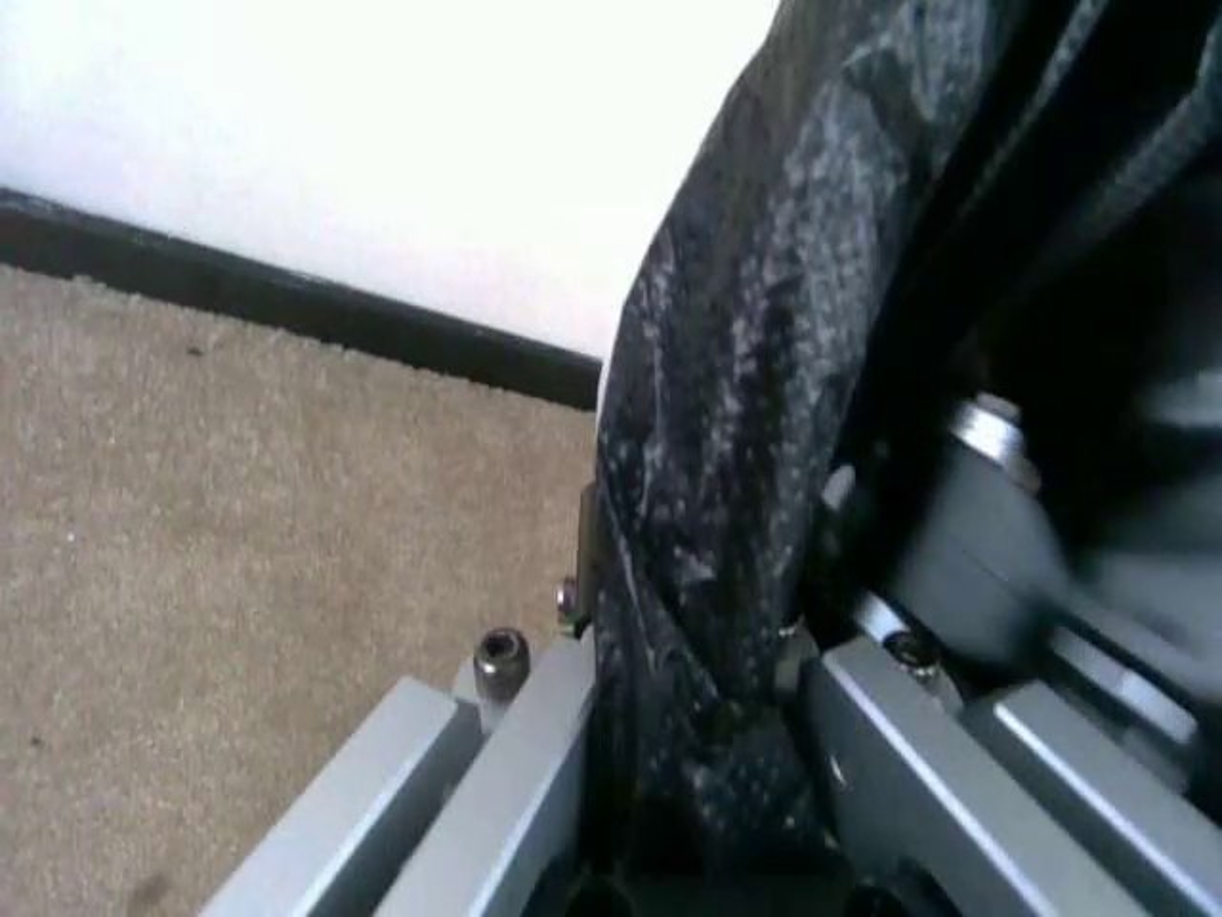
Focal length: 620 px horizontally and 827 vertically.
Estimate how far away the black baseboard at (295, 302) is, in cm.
46.2
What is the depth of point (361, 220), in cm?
44.3
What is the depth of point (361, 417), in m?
0.51
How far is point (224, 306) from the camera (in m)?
0.48
